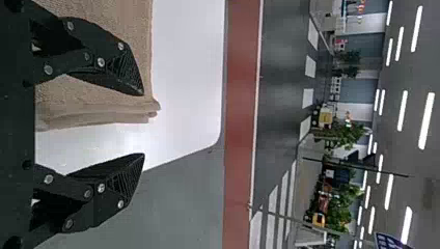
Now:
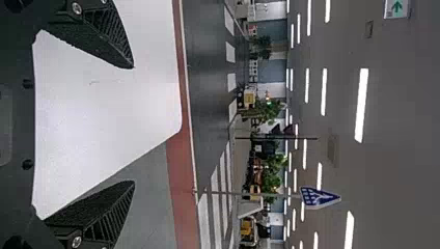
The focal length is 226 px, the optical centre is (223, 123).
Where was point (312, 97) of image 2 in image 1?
[408, 125]
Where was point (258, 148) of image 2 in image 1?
[330, 174]
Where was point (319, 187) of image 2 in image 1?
[404, 238]
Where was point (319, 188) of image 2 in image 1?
[404, 239]
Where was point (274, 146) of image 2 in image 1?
[349, 175]
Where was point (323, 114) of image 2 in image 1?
[421, 148]
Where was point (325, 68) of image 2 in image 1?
[431, 93]
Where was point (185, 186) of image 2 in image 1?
[240, 198]
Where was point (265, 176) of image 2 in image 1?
[333, 207]
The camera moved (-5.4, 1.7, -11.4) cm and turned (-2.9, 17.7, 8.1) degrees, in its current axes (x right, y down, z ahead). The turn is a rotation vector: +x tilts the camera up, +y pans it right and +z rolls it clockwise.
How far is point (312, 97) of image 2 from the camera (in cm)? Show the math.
In image 1: (408, 125)
Lens distortion: small
Without the rotation = (408, 125) rotated by (2.9, -17.7, -8.1) degrees = (311, 97)
Disparity in x = 311 − 312 = -1 px, too small to triangulate
Depth ≈ 764.8 cm
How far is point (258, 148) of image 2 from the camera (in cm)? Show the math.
In image 1: (330, 174)
Lens distortion: small
Without the rotation = (330, 174) rotated by (2.9, -17.7, -8.1) degrees = (258, 149)
Disparity in y = 149 − 148 = 1 px, too small to triangulate
Depth ≈ 1414.1 cm
